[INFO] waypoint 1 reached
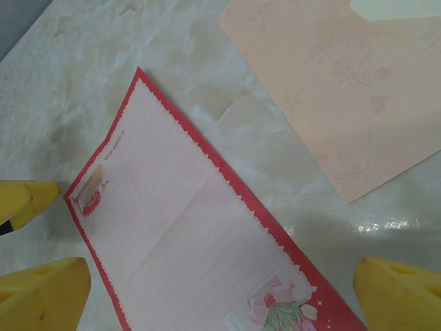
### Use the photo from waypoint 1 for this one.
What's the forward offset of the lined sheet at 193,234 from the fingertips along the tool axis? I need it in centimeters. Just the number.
8.8

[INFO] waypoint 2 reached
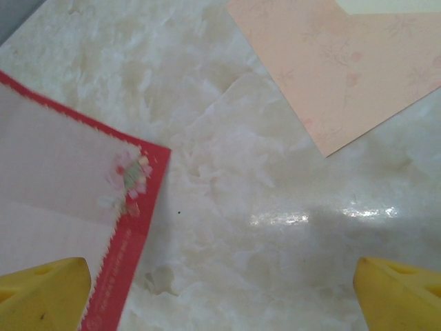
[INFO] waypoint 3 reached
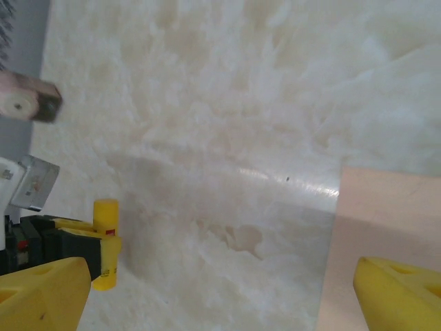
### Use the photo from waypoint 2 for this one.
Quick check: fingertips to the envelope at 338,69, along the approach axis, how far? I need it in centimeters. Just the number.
12.1

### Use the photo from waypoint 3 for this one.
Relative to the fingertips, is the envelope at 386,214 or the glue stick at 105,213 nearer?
envelope

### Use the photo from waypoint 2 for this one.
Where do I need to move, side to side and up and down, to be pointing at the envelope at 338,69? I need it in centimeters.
right by 7.8, then up by 5.4

